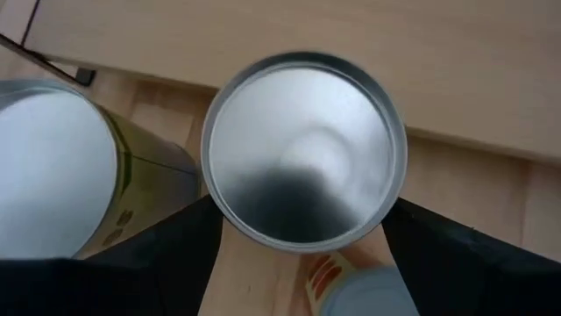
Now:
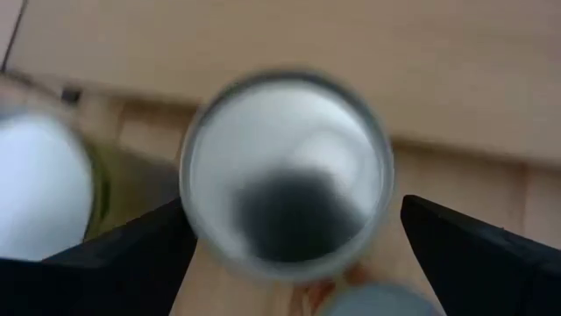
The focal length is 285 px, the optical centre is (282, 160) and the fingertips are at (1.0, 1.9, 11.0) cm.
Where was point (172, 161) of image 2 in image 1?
[183, 144]
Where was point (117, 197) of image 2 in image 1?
[136, 172]
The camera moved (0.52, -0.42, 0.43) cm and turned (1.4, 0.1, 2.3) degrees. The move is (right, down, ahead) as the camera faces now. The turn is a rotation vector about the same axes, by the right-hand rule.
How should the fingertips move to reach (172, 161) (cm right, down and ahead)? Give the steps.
In image 1: (183, 144)
Lens distortion: small
With the camera's turn undone = (183, 144) rotated by (-1.4, -0.1, -2.3) degrees = (182, 155)
Parallax in x = 182 - 172 = 10 px
Pixels from centre = 182 - 282 = -100 px
Depth = (focal length * move right - pixels from centre * move ahead) / parallax = (285 * 0.52 - (-100) * 0.43) / 10 = (148.2 - (-43)) / 10 = 191.2 / 10 = 19.1 cm
Right of the camera = (x - centre x) * depth / focal length = (172 - 282) * 19.1 / 285 = -7.4 cm
Down from the camera = (y - centre y) * depth / focal length = (161 - 160) * 19.1 / 285 = 0.1 cm
From the fingertips = (right, down, depth) - fingertips = (-7.4, 0.1, 19.1) - (1.0, 1.9, 11.0) = (-8.4, -1.8, 8.1) cm
Between the fingers? no
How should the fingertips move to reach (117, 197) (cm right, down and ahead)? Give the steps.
In image 1: (136, 172)
Lens distortion: small
With the camera's turn undone = (136, 172) rotated by (-1.4, -0.1, -2.3) degrees = (136, 185)
Parallax in x = 136 - 117 = 19 px
Pixels from centre = 136 - 282 = -146 px
Depth = (focal length * move right - pixels from centre * move ahead) / parallax = (285 * 0.52 - (-146) * 0.43) / 19 = (148.2 - (-62.78)) / 19 = 210.98 / 19 = 11.1 cm
Right of the camera = (x - centre x) * depth / focal length = (117 - 282) * 11.1 / 285 = -6.4 cm
Down from the camera = (y - centre y) * depth / focal length = (197 - 160) * 11.1 / 285 = 1.4 cm
From the fingertips = (right, down, depth) - fingertips = (-6.4, 1.4, 11.1) - (1.0, 1.9, 11.0) = (-7.4, -0.5, 0.1) cm
Between the fingers? no
